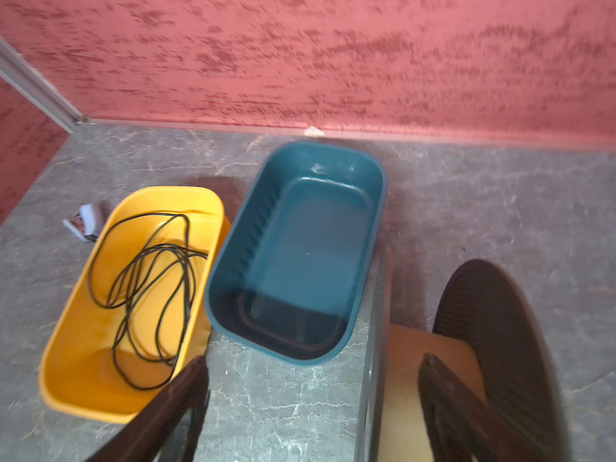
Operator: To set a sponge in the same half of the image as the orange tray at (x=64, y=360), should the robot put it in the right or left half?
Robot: left
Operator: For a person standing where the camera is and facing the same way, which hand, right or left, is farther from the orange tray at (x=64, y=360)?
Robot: right
